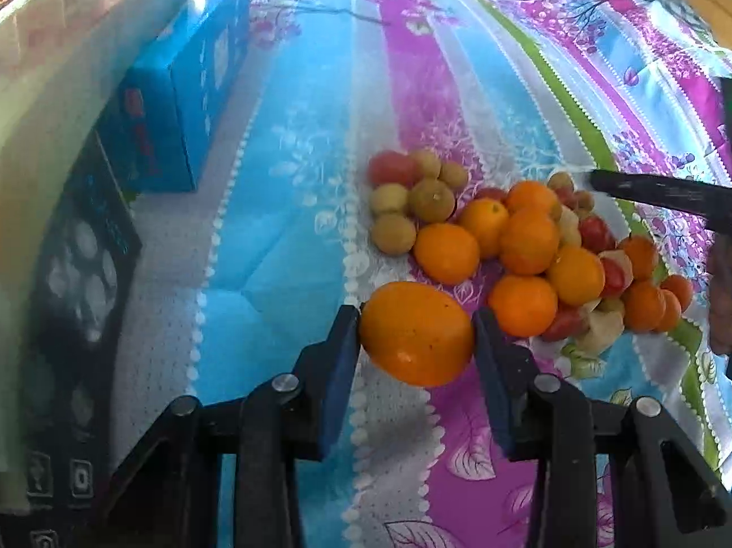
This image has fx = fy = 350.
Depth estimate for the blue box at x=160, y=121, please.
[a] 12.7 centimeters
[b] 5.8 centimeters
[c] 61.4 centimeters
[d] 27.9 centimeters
[a] 12.7 centimeters
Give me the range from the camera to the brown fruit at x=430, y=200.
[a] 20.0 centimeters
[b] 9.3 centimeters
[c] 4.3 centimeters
[a] 20.0 centimeters
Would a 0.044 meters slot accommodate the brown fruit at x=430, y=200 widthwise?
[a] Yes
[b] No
[a] Yes
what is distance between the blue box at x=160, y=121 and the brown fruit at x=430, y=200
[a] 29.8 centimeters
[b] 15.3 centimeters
[b] 15.3 centimeters
